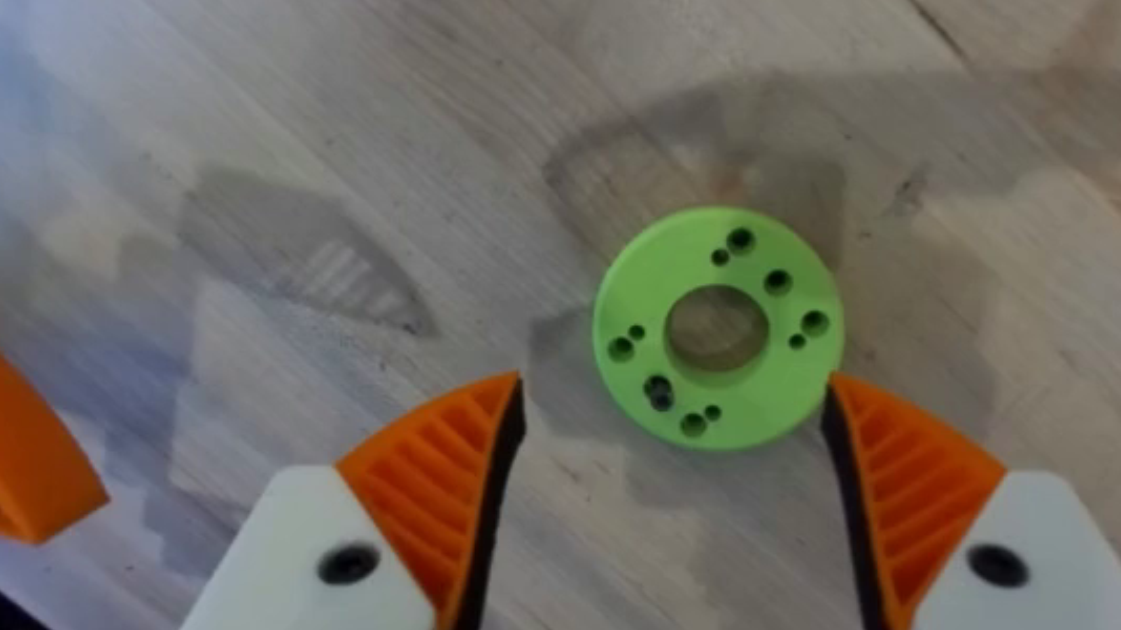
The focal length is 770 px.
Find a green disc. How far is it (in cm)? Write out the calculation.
Pixel: (710, 410)
Edges: (593, 328), (842, 328)
Size in pixels = 842 - 593 = 249 px
Real size ~ 8.8 cm
Distance = focal length * real size / size in pixels = 770 * 8.8 / 249 = 27.2 cm
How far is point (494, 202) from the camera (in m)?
0.29
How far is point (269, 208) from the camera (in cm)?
29.7
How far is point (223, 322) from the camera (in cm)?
31.2
